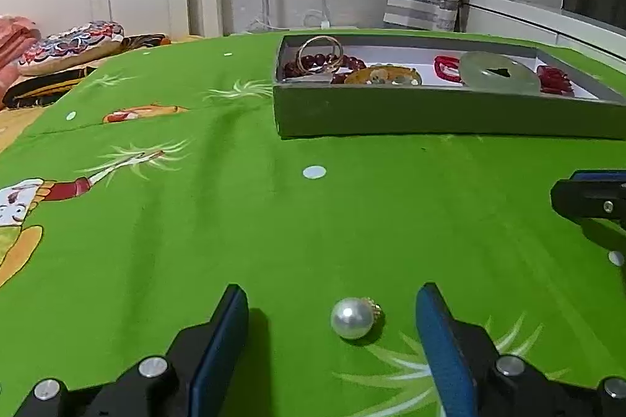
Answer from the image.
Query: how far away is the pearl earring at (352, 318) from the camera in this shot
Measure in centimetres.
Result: Along the camera's viewing axis, the pearl earring at (352, 318) is 11.6cm out.
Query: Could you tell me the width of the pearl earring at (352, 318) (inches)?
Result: From the image, the width of the pearl earring at (352, 318) is estimated at 0.6in.
